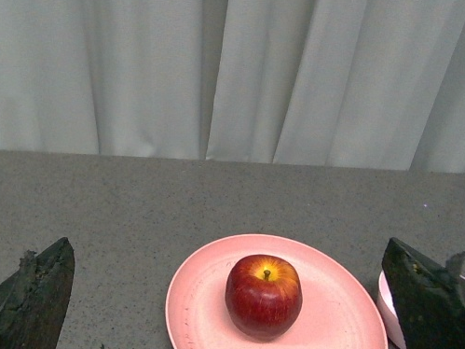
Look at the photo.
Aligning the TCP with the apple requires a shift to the right.
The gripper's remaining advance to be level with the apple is 7 in.
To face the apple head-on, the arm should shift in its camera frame down.
